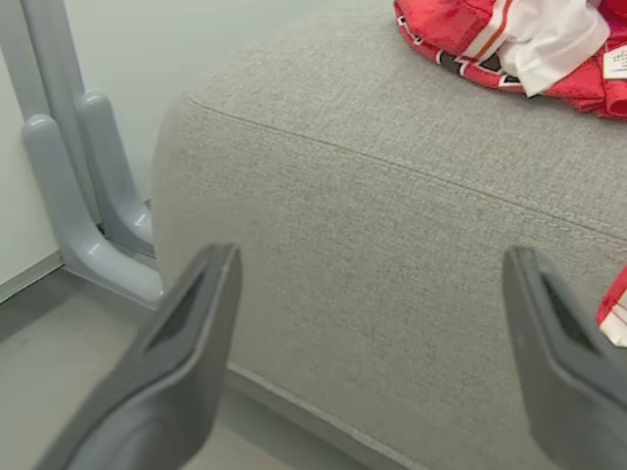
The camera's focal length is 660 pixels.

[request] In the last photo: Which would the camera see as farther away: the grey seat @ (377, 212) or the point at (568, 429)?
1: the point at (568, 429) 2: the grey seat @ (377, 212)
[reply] 2
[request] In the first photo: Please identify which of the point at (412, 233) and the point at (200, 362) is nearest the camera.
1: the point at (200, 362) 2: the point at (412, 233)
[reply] 1
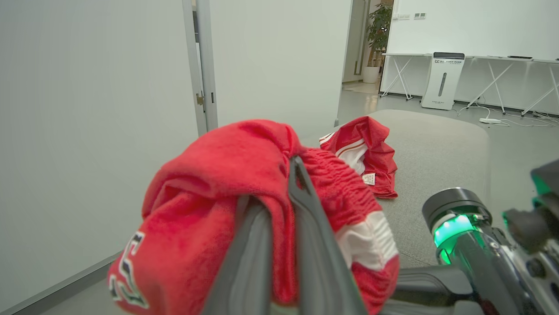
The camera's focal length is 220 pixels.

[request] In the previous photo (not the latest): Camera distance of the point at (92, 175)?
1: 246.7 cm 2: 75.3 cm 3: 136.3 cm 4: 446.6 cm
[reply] 2
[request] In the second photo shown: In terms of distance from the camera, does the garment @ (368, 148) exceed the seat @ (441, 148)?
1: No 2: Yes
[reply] 1
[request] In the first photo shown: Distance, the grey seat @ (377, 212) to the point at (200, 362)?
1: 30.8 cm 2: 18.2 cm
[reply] 1
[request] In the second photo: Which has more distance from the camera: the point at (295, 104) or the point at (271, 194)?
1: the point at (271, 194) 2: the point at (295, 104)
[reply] 2
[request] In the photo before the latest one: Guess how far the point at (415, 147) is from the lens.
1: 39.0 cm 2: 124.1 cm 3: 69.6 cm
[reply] 1
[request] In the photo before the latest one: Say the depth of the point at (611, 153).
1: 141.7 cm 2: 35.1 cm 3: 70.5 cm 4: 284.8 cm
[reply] 2
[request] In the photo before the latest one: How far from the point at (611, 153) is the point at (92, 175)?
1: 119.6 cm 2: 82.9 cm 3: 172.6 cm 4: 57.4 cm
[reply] 4
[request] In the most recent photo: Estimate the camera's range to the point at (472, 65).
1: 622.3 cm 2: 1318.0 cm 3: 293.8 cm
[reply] 3
